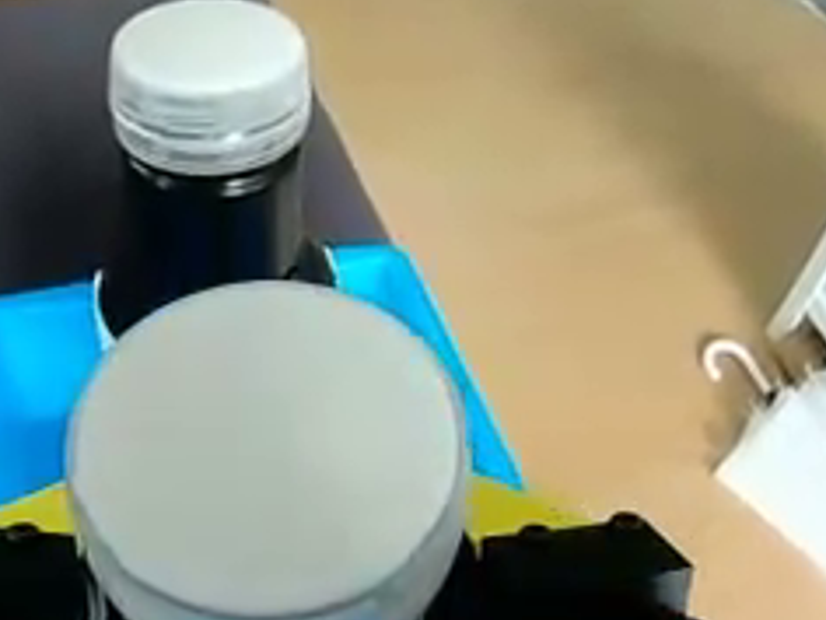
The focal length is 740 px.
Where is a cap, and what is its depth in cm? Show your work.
Location: (208, 68)
Endpoints: (110, 87), (309, 87)
Apparent span = 309 − 110 = 199 px
Physical span ≈ 3.8 cm
Distance = focal length × physical span / apparent span = 740 × 3.8 / 199 = 14.1 cm
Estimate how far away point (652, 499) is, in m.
1.083
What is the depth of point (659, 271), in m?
1.488
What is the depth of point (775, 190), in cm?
170.9
